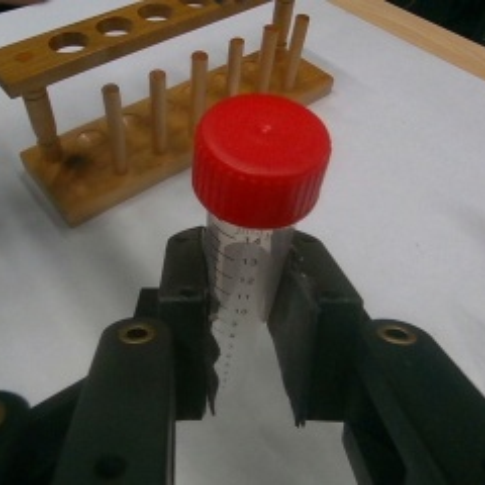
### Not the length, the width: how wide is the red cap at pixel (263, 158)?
16 millimeters

